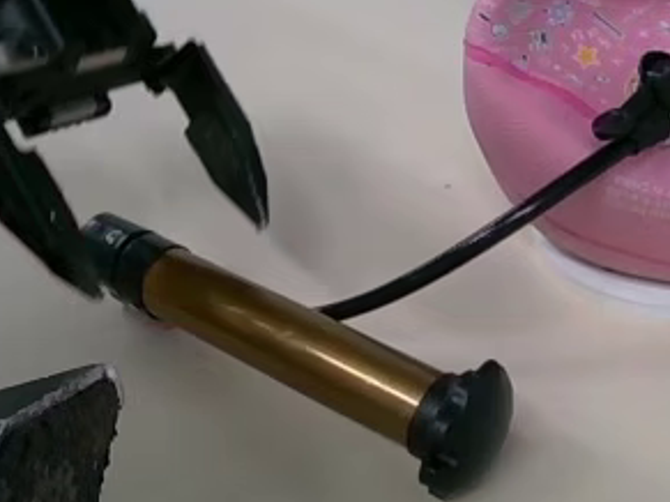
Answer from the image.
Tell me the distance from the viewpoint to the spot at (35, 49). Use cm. approximately 29.5 centimeters
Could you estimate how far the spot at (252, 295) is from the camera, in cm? approximately 31.2 centimeters
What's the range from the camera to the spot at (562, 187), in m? approximately 0.307 meters
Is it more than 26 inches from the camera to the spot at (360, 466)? no
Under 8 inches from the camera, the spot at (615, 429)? no
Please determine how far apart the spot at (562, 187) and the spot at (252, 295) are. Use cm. approximately 11.2 centimeters
